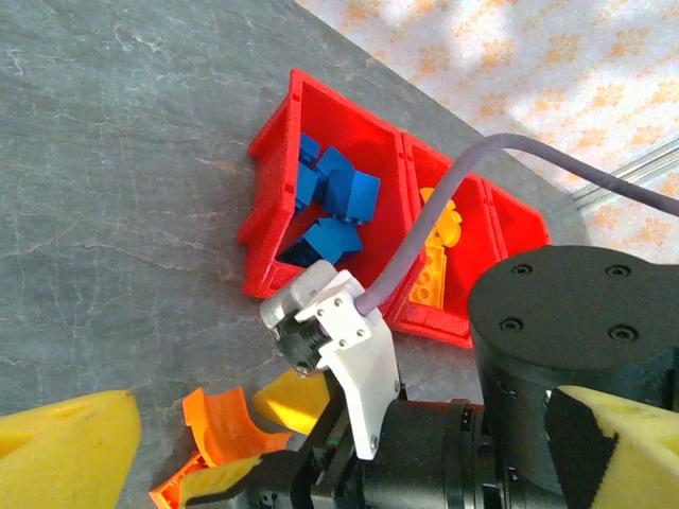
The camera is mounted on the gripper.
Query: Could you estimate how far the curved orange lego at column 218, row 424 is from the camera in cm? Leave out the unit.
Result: 24.5
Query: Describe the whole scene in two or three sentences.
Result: Red plastic bins stand on a dark grey, veined surface, with toy bricks inside some of them and a few more lying loose nearby. Black robot hardware with a white bracket and a purple-grey cable reaches across the view, and yellow fingertips show at the lower edges. A pale surface with an orange floral pattern is at the upper right.
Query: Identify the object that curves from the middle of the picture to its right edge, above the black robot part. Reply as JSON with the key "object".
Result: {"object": "purple-grey cable"}
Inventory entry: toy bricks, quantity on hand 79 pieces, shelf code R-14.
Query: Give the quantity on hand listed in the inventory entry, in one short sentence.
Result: The quantity on hand is 79 pieces.
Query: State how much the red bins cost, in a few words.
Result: Can't tell from the photo.
